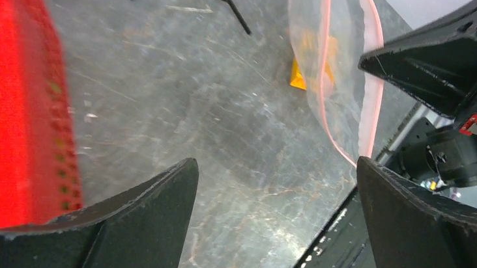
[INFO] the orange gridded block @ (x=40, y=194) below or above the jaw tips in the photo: below
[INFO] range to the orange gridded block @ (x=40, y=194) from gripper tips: 162 millimetres
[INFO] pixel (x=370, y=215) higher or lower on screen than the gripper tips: lower
